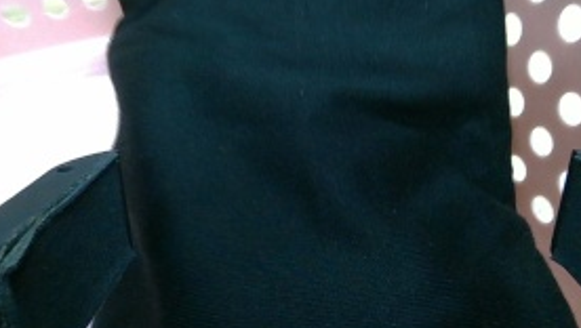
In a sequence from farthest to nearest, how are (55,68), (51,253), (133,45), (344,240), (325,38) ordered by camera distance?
1. (55,68)
2. (133,45)
3. (325,38)
4. (344,240)
5. (51,253)

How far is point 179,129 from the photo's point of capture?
11.3cm

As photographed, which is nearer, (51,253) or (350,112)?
(51,253)

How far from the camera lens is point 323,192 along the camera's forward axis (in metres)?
0.100

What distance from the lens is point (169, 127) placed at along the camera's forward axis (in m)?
0.114

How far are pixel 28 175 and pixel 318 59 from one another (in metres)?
0.119

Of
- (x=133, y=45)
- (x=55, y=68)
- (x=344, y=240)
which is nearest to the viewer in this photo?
(x=344, y=240)

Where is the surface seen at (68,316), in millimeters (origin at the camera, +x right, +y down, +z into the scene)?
(-35, 24, 73)

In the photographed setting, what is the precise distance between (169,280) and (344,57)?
6.7 cm

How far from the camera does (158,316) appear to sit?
94 mm

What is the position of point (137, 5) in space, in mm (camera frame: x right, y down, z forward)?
(-55, -57, 165)

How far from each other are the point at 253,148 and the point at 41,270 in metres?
0.052

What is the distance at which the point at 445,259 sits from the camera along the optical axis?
102mm

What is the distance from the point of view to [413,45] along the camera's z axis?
11.9 centimetres

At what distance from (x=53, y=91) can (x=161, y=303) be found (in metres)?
0.128

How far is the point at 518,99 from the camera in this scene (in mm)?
134

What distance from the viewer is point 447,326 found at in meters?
0.092

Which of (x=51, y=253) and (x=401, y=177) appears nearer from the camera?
(x=51, y=253)

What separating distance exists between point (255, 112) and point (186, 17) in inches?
1.73

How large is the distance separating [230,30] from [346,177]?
5.3 cm

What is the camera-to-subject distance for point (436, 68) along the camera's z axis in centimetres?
11.9

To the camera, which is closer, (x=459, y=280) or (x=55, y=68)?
(x=459, y=280)

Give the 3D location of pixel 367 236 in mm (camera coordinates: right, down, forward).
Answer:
(16, 15, 97)
